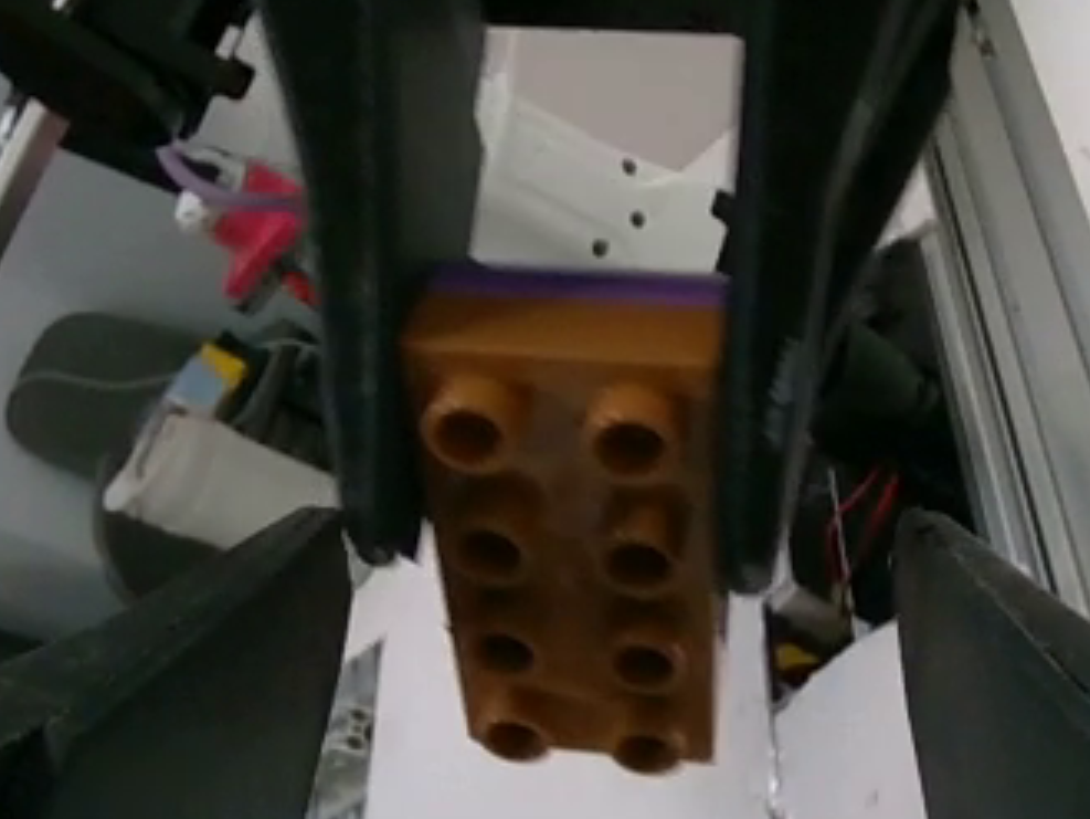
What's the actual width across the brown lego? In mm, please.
29 millimeters.
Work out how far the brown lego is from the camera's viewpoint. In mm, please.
125 millimeters.
